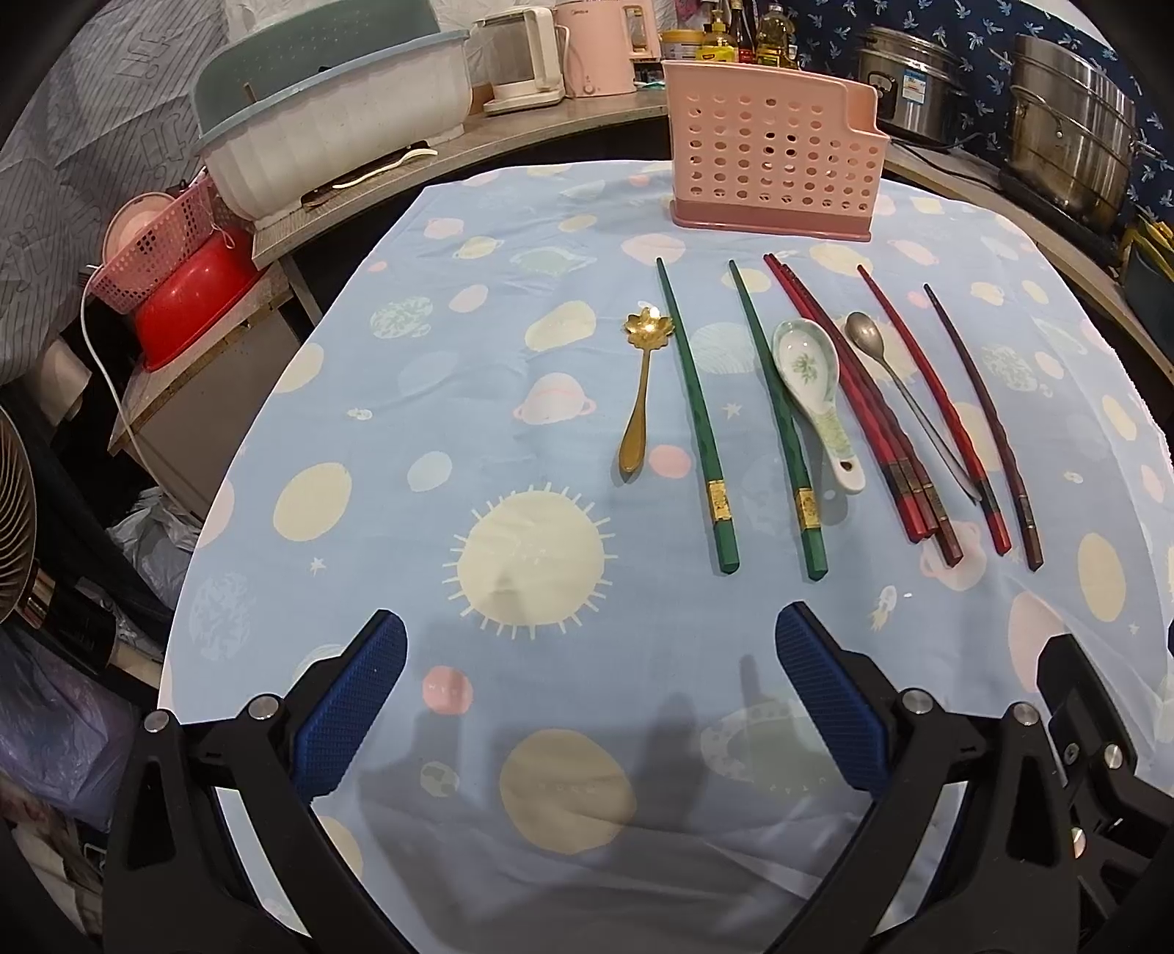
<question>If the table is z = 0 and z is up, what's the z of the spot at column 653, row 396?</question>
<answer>It's 0.0 cm up.</answer>
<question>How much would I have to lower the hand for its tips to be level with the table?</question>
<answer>The drop is 3.9 cm.</answer>
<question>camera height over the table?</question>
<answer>It's 16.5 cm up.</answer>
